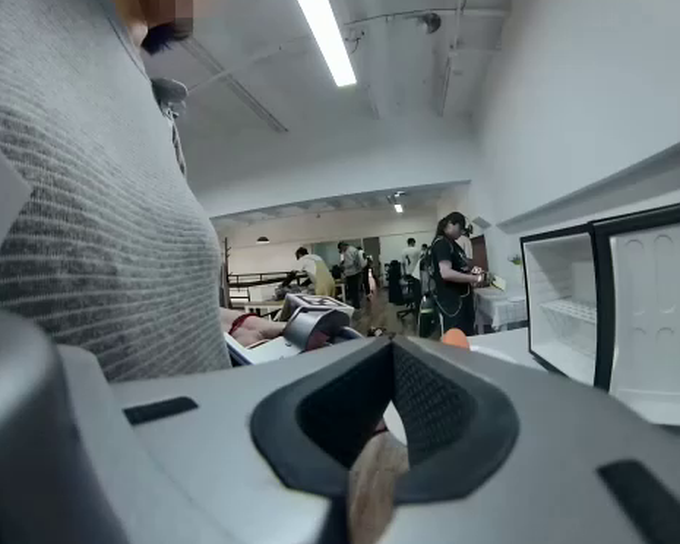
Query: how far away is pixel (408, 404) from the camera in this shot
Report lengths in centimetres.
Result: about 9.4 cm
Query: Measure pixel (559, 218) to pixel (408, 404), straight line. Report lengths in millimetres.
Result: about 2105 mm
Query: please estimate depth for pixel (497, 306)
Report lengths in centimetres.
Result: about 137.1 cm
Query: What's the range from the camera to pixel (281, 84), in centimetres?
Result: about 201.2 cm
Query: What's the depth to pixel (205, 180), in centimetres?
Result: about 342.8 cm
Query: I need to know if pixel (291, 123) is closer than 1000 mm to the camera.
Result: no
